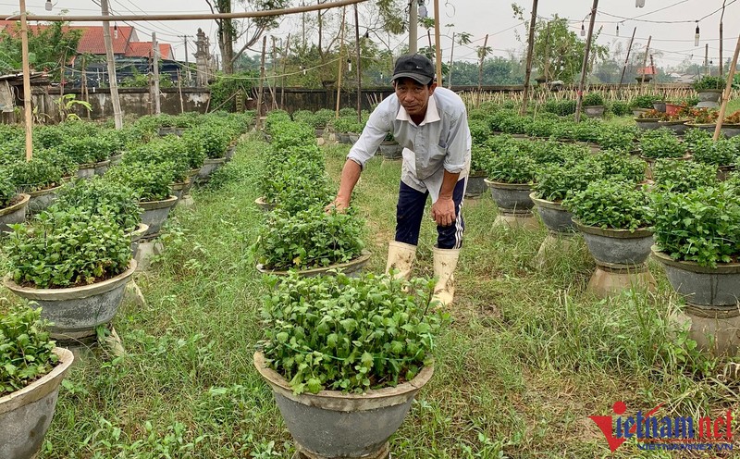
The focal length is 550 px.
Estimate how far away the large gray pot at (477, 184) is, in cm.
702.3
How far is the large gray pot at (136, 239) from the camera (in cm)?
427.5
